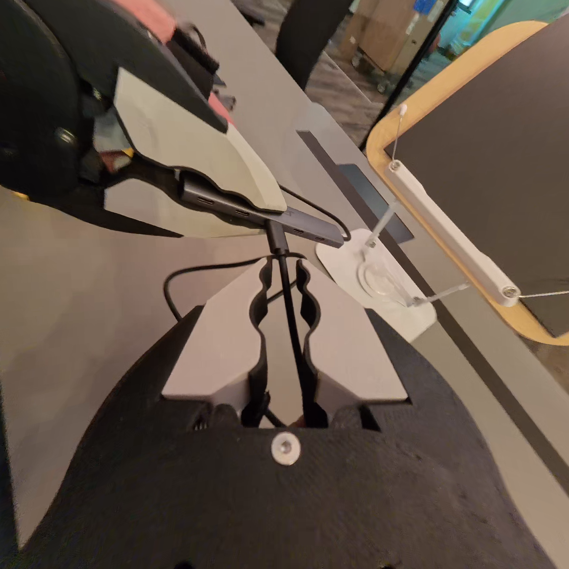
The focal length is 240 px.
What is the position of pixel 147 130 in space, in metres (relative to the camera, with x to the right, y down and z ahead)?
(-0.058, -0.065, 0.101)

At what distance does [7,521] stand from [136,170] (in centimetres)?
32.1

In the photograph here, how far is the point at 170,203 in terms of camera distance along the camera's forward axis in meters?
0.127

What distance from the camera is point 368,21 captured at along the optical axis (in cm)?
299.3

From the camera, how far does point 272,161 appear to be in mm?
522

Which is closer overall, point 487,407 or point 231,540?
point 231,540

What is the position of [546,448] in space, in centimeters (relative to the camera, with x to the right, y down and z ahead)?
(42.2, 26.5, 38.5)

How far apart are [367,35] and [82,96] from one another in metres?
4.396

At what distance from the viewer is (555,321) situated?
24.4 cm

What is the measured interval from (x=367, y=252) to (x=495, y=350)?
0.311 metres

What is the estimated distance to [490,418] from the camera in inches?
14.92

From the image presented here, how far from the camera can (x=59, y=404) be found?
225 millimetres

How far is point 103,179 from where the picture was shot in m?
0.119

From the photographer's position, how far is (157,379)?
0.067 meters

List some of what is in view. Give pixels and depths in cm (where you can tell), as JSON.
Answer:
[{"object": "black usb-c cable", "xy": [289, 308]}, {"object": "table", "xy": [92, 271], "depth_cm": 29.2}, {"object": "dark partition panel", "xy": [492, 154], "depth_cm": 27.5}]

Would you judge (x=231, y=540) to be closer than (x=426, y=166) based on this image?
Yes

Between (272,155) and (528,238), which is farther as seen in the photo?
(272,155)

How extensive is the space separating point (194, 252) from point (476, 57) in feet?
1.451
